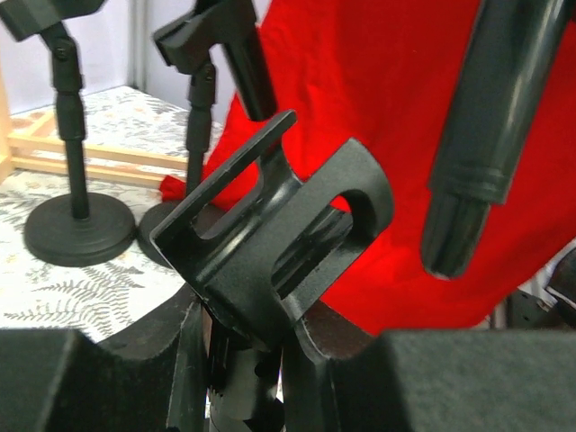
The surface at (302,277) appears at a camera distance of 4.0 inches.
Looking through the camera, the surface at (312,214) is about 3.6 inches away.
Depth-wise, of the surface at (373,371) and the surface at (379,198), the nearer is the surface at (373,371).
